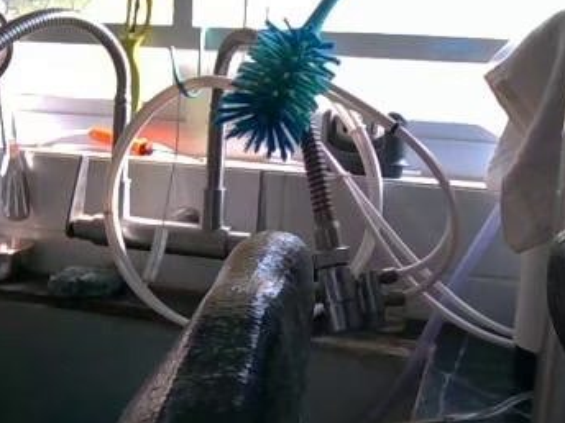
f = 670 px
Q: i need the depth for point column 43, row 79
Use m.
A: approximately 0.709 meters
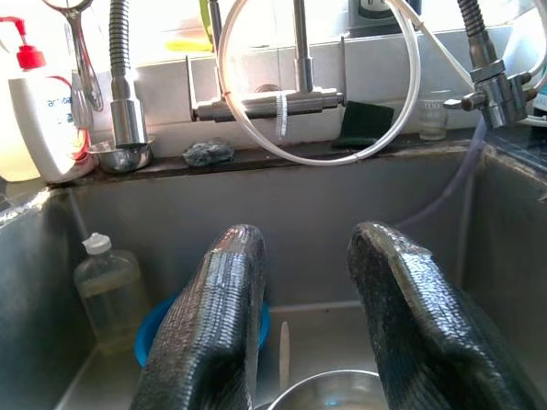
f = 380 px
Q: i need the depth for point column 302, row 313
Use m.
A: approximately 0.515 meters
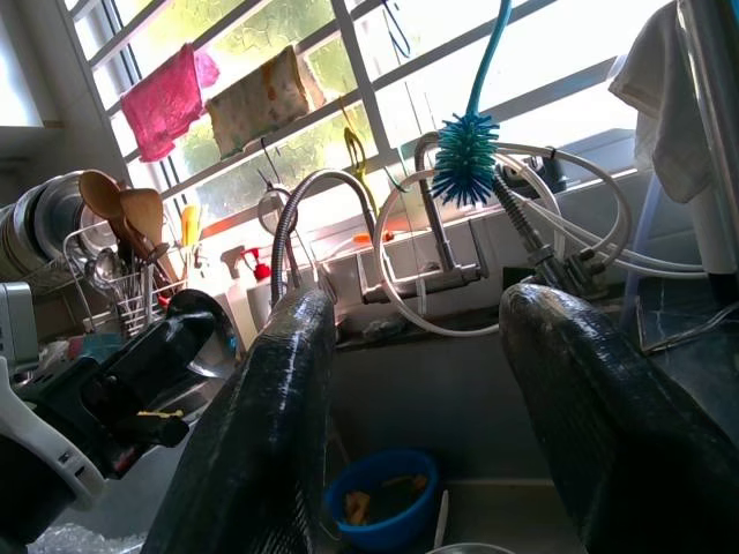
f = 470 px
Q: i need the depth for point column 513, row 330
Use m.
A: approximately 0.096 meters
